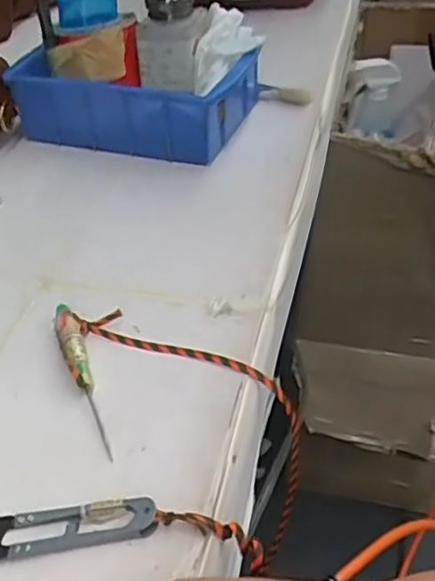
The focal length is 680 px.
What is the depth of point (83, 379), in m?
0.382
